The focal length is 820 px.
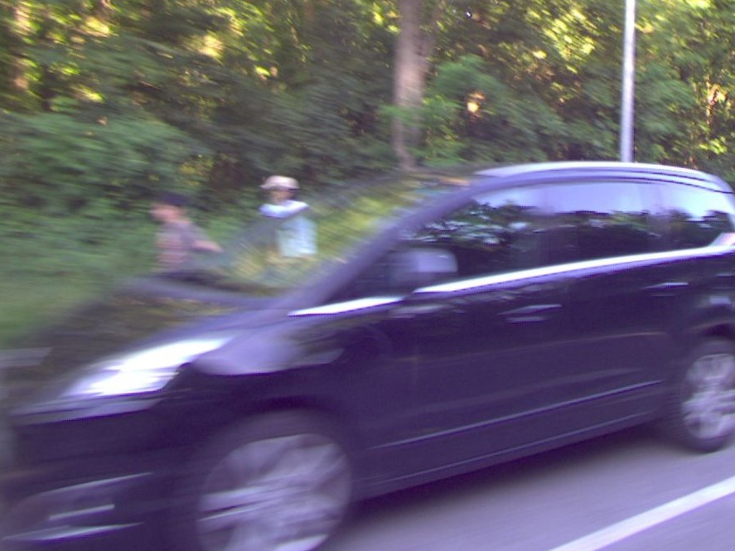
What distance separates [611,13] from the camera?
13.3 meters

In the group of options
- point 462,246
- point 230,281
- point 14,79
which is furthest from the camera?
point 14,79

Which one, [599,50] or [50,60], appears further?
[599,50]

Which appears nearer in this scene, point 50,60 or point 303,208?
point 303,208

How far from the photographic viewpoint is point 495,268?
13.4ft

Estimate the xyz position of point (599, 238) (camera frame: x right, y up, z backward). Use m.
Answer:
(1.21, 0.18, -4.19)

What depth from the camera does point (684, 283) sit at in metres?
4.45

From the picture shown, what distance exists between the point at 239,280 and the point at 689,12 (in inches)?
566

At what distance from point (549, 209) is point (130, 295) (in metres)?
2.02

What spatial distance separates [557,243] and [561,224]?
0.09 metres

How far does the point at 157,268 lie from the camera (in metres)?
4.61

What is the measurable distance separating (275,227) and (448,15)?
11.2 metres

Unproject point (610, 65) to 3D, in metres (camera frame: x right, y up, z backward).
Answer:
(4.62, 3.83, -14.92)

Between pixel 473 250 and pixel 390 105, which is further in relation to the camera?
pixel 390 105

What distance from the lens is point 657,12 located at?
14.1m

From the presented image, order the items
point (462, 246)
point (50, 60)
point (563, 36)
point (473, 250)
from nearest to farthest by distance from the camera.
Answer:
point (473, 250) < point (462, 246) < point (50, 60) < point (563, 36)

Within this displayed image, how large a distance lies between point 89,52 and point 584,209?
355 inches

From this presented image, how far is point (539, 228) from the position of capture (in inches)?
161

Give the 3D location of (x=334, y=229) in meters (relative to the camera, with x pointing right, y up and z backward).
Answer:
(-0.15, 0.21, -3.90)

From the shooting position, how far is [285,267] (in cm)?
398

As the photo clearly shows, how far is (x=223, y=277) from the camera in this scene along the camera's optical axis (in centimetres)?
376

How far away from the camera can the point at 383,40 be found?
46.2ft

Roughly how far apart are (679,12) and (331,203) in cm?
1268
